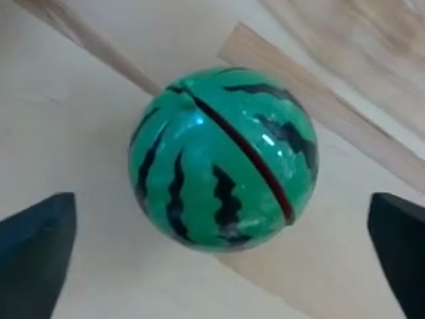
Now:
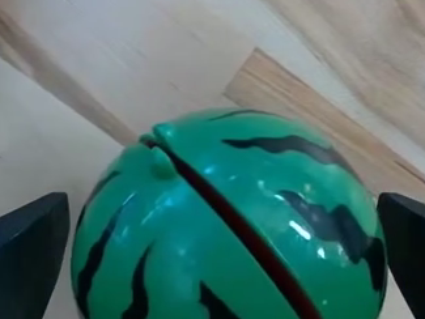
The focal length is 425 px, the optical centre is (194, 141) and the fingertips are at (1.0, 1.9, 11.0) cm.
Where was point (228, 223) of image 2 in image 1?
[228, 133]
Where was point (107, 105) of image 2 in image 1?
[136, 64]
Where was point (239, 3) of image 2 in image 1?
out of view
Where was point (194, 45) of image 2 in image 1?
[196, 20]
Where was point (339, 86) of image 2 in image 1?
[297, 48]
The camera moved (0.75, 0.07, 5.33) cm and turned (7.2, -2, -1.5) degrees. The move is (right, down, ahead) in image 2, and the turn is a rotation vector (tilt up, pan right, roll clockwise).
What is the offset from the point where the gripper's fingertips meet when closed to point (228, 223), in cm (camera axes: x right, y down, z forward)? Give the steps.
Same point in image 1: (228, 133)
Lens distortion: small
Without the rotation = (228, 133) rotated by (-7.2, 2, 1.5) degrees = (243, 188)
Disparity in y = 188 - 223 = -35 px
Pixels from centre = 188 - 141 = 47 px
Depth = (focal length * move down - pixels from centre * move ahead) / disparity = (425 * 0.07 - 47 * 5.33) / (-35) = (29.75 - 250.51) / (-35) = -220.76 / (-35) = 6.3 cm
Right of the camera = (x - centre x) * depth / focal length = (228 - 194) * 6.3 / 425 = 0.5 cm
Down from the camera = (y - centre y) * depth / focal length = (223 - 141) * 6.3 / 425 = 1.2 cm
Offset = (right, down, depth) - fingertips = (0.5, 1.2, 6.3) - (1.0, 1.9, 11.0) = (-0.5, -0.7, -4.7) cm
Between the fingers? no
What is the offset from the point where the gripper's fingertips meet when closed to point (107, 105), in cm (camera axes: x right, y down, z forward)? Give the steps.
Same point in image 1: (136, 64)
Lens distortion: small
Without the rotation = (136, 64) rotated by (-7.2, 2, 1.5) degrees = (153, 117)
Disparity in x = 153 - 107 = 46 px
Pixels from centre = 153 - 194 = -41 px
Depth = (focal length * move right - pixels from centre * move ahead) / disparity = (425 * 0.75 - (-41) * 5.33) / 46 = (318.75 - (-218.53)) / 46 = 537.28 / 46 = 11.7 cm
Right of the camera = (x - centre x) * depth / focal length = (107 - 194) * 11.7 / 425 = -2.4 cm
Down from the camera = (y - centre y) * depth / focal length = (105 - 141) * 11.7 / 425 = -1.0 cm
Offset = (right, down, depth) - fingertips = (-2.4, -1.0, 11.7) - (1.0, 1.9, 11.0) = (-3.4, -2.9, 0.7) cm
Between the fingers? no
